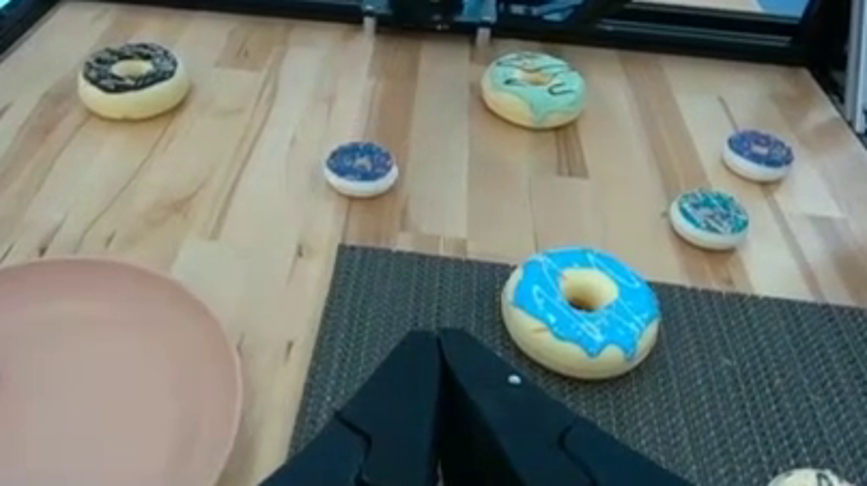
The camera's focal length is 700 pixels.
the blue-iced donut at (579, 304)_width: 8.2 cm.
